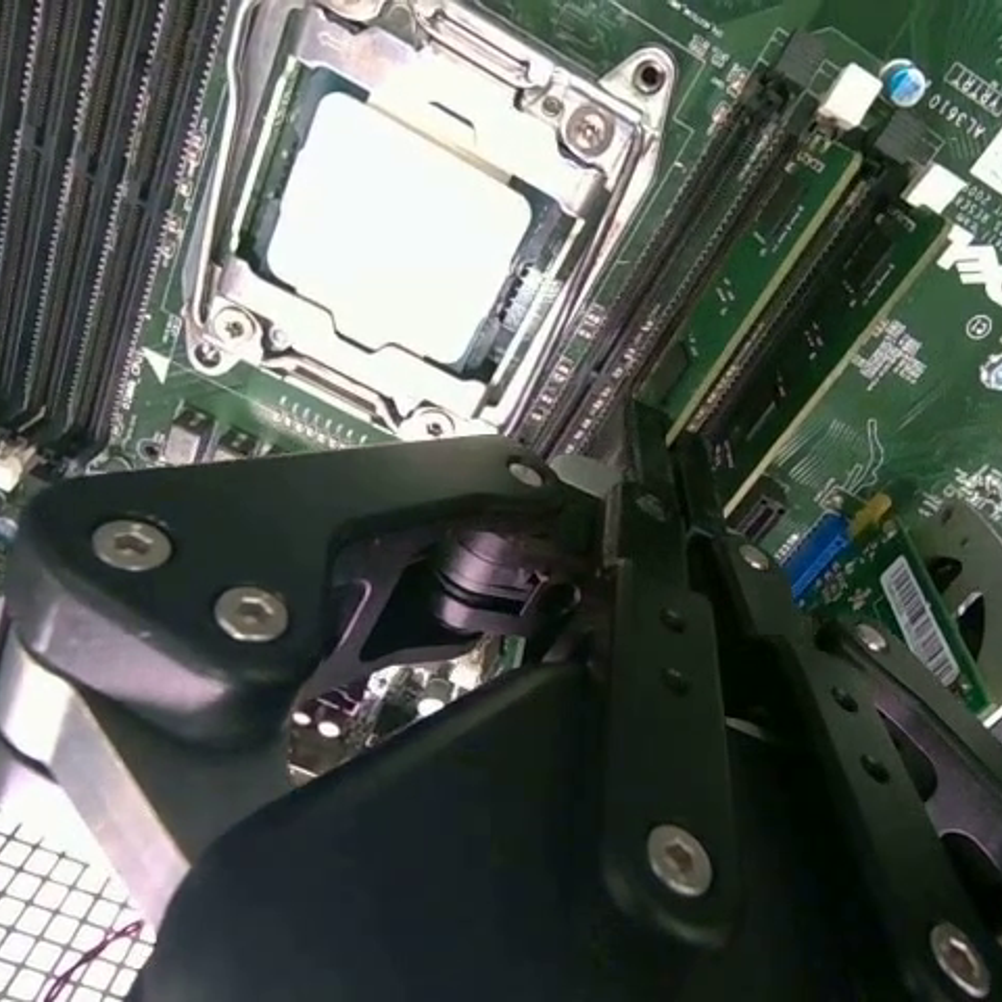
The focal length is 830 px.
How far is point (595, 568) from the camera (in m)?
0.109
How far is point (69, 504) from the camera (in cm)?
7.2
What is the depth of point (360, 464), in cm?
9.8
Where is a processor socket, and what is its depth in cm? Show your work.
Location: (439, 186)
Edges: (217, 172), (608, 260)
Size in pixels = sqrt((608 - 217)^2 + (260 - 172)^2) = 401 px
Real size ≈ 7.7 cm
Distance = focal length * real size / size in pixels = 830 * 7.7 / 401 = 15.9 cm
